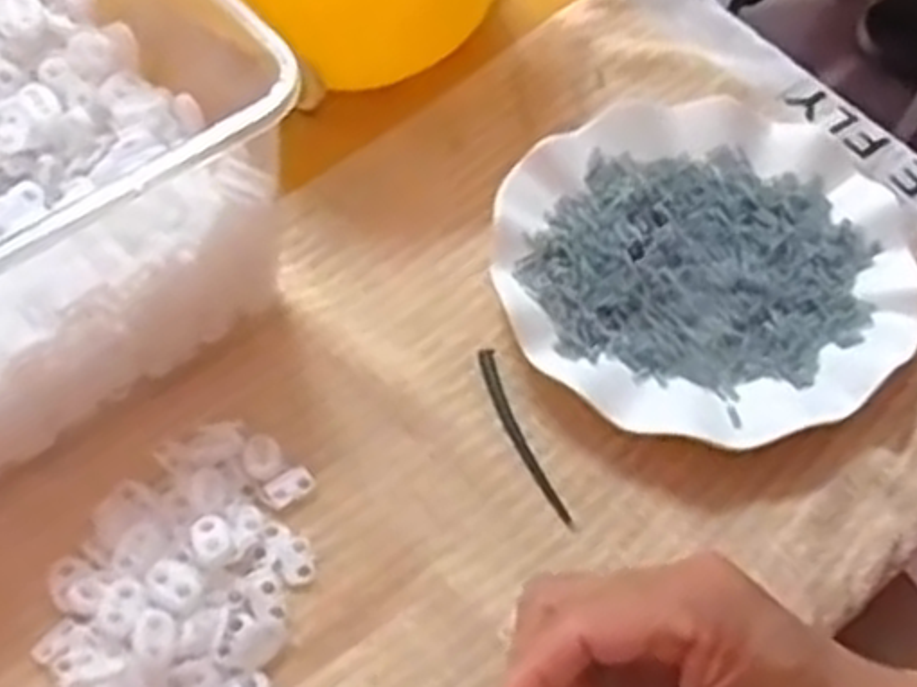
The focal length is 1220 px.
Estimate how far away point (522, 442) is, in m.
0.506
